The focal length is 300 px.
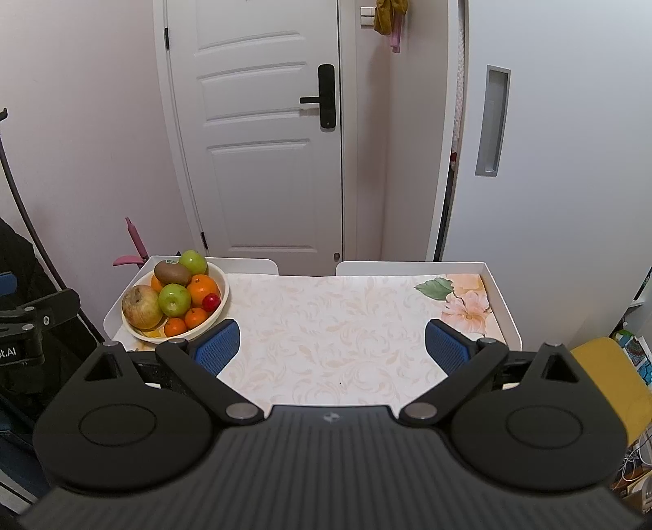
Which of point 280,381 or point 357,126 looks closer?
point 280,381

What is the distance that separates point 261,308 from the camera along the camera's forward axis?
1.550 ft

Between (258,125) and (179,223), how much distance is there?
62.7 cm

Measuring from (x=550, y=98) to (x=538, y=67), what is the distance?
0.198ft

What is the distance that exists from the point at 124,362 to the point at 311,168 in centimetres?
128.2

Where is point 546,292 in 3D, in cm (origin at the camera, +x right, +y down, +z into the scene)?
(55.1, 9.8, 62.7)

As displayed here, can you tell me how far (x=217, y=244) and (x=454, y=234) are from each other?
131.6cm

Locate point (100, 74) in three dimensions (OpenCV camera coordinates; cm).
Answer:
(-79.5, -62.0, 67.9)

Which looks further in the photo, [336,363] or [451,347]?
[336,363]

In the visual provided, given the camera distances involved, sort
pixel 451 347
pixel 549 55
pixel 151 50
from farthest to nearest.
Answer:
pixel 151 50
pixel 549 55
pixel 451 347

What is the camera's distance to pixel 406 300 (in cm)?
47.5

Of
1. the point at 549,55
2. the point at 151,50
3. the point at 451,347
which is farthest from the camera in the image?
the point at 151,50

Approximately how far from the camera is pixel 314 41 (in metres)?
0.966

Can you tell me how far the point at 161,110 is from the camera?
110.6 centimetres

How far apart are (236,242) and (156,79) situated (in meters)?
0.923

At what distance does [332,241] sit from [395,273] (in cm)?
100.1

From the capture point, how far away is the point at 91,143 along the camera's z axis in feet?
2.392

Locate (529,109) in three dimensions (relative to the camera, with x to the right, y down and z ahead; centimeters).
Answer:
(33.9, -24.5, 39.0)

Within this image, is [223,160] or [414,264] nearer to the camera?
[414,264]

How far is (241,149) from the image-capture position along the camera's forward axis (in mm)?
1249

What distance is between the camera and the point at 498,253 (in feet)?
1.850

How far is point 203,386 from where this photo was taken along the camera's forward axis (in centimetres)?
6.5

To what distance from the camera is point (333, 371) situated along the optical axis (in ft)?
1.228
